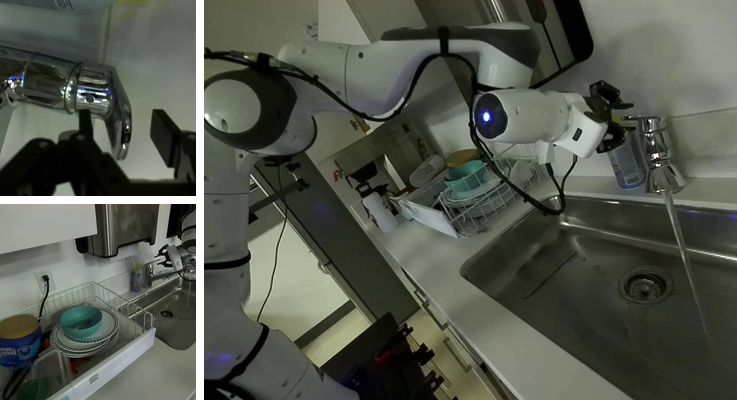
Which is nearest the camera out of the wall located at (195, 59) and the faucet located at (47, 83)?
The faucet.

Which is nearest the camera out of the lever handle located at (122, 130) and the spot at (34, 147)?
The spot at (34, 147).

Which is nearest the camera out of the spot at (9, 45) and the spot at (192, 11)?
The spot at (192, 11).

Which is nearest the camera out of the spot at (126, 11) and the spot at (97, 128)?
The spot at (126, 11).

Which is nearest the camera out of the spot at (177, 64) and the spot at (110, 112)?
The spot at (110, 112).

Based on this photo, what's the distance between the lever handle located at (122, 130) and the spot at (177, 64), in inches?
4.3 in.

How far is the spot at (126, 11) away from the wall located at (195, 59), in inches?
3.5 in.

